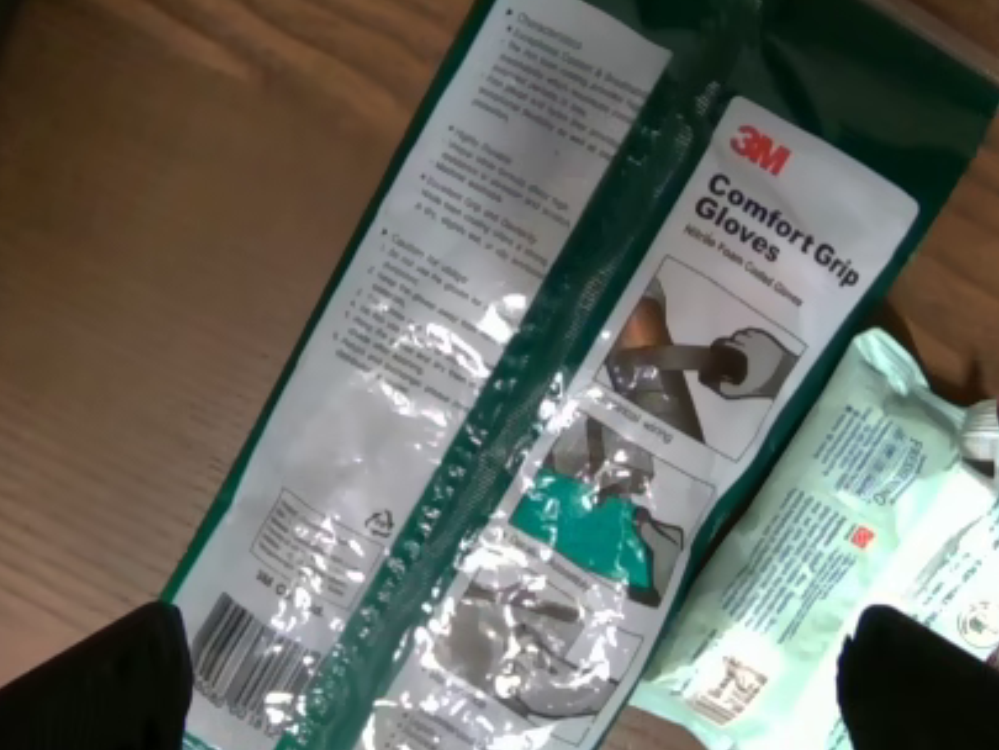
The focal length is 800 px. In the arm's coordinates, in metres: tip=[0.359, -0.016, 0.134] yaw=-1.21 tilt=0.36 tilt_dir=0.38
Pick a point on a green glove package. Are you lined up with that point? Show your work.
Green glove package: pixel (696, 131)
Spot straight below the gripper: (510, 443)
Error right in the image ≈ 0.048 m
Error up in the image ≈ 0.085 m
Image right, in the arm's axes = (cos(yaw), sin(yaw)) = (cos(-1.21), sin(-1.21)) = (0.353, -0.936)
Image up, in the arm's axes = (-sin(yaw), cos(yaw)) = (0.936, 0.353)
Move = error right × image right + error up × image up = 0.048 × (0.353, -0.936) + 0.085 × (0.936, 0.353) = (0.097, -0.015) m
Target = tip + move = (0.359, -0.016) + (0.097, -0.015) = (0.456, -0.031) m
Distance to move = √(0.097² + (-0.015)²) = 0.098 m
Lined up (within 0.02 m)? 0.098 ≥ 0.02, so no
